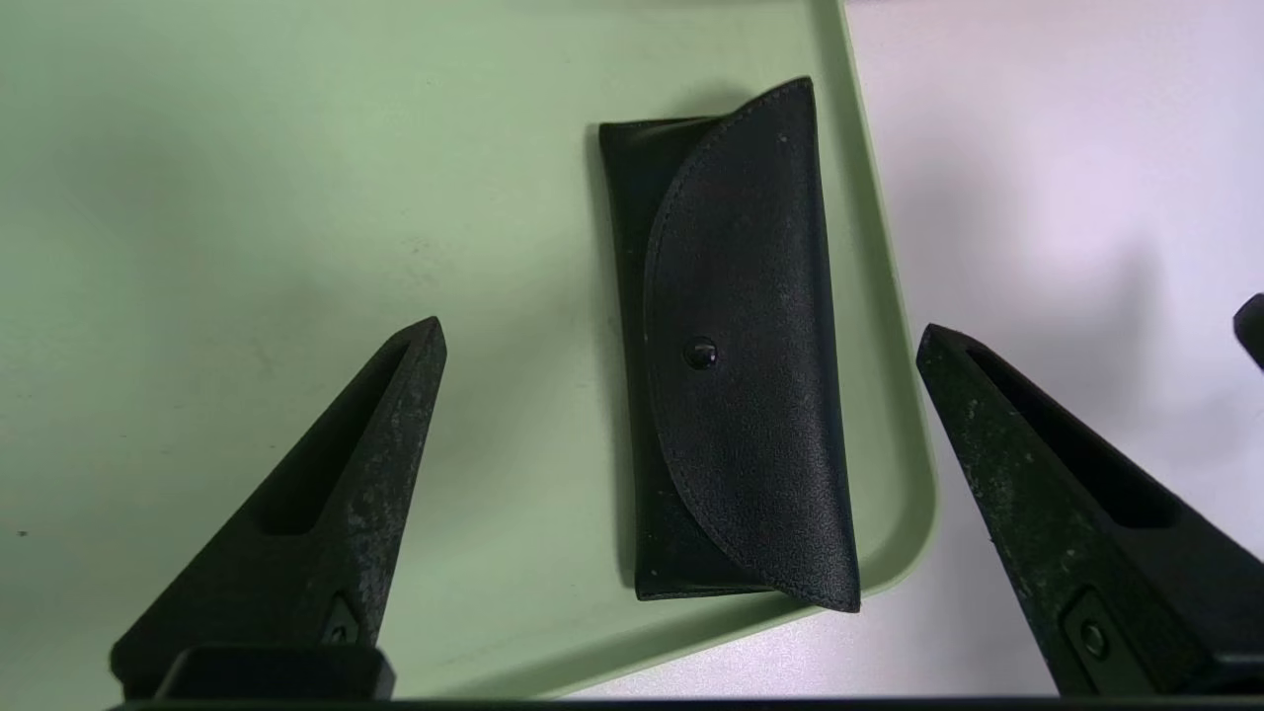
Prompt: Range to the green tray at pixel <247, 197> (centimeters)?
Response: 20.1 cm

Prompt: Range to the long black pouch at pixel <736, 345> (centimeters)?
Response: 19.9 cm

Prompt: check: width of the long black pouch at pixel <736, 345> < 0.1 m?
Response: yes

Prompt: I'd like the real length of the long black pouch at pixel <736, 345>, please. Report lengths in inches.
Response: 6.1 in

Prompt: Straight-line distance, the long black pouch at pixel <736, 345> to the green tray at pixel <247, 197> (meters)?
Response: 0.162 m

